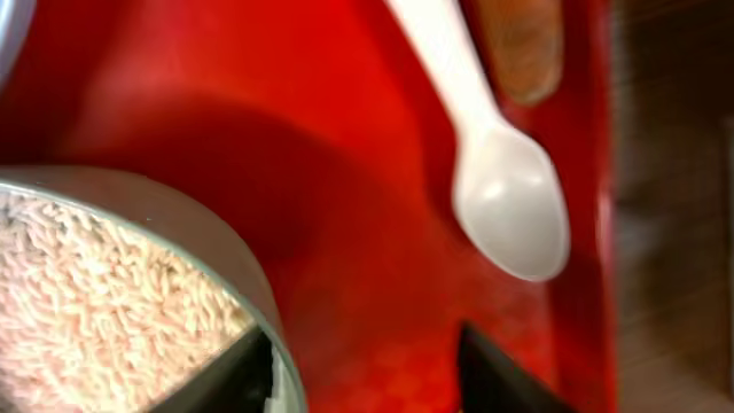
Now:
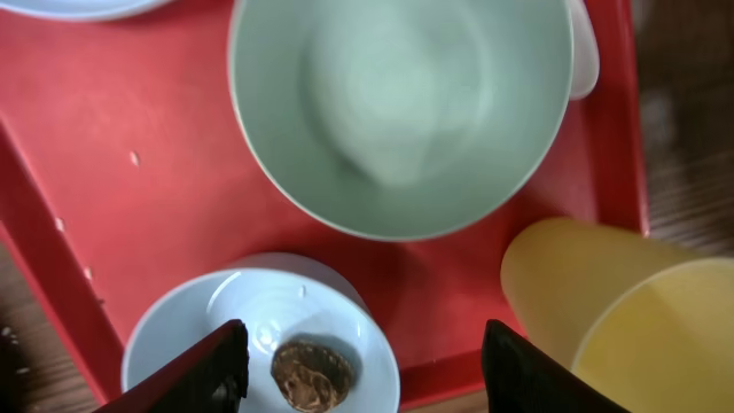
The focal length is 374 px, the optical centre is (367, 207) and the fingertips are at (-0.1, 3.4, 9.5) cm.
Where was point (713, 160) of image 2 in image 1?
[685, 301]
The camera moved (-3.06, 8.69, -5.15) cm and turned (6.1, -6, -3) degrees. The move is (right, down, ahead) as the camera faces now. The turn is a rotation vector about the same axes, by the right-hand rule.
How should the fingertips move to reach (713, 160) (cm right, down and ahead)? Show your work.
Match in image 1: (685, 301)
Lens distortion: small
With the camera's turn undone = (685, 301) rotated by (-6.1, 6, 3) degrees = (767, 378)
Disparity in y = 378 − 160 = 218 px
Pixels from centre = 378 − 207 = 171 px
Depth = (focal length × move down − pixels from centre × move ahead) ÷ disparity = (374 × 8.69 − 171 × (-5.15)) ÷ 218 = (3250.06 − (-880.65)) ÷ 218 = 4130.71 ÷ 218 = 18.9 cm
Right of the camera ≈ 17.8 cm
Down from the camera ≈ -2.5 cm
From the fingertips = (right, down, depth) − fingertips = (17.8, -2.5, 18.9) − (-0.1, 3.4, 9.5) = (17.9, -5.9, 9.4) cm
Between the fingers? no
